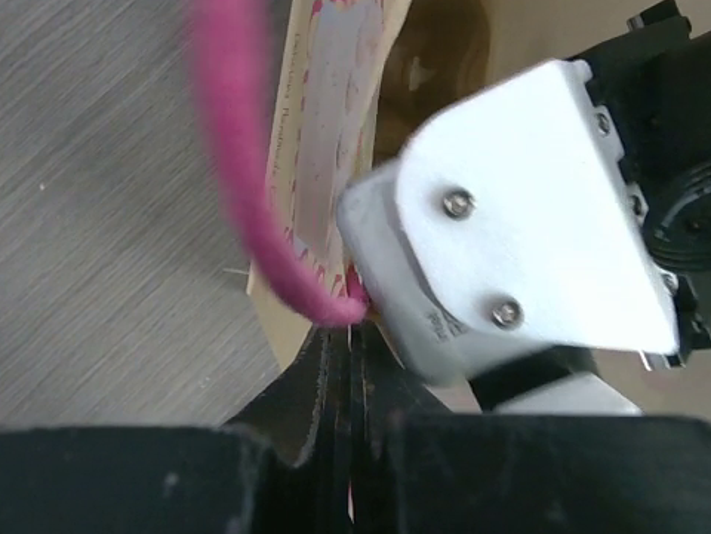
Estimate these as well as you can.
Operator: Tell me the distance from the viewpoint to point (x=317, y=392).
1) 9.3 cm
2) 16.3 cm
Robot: 1
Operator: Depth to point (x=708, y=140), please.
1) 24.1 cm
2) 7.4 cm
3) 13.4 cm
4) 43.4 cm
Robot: 3
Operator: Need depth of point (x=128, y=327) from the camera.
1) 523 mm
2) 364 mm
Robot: 2
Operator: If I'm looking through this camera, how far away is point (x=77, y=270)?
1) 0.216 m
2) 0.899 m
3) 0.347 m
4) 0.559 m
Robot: 3
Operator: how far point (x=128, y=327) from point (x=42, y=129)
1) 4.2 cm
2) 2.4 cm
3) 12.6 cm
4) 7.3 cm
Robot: 3
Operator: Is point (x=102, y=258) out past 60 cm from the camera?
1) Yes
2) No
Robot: 2
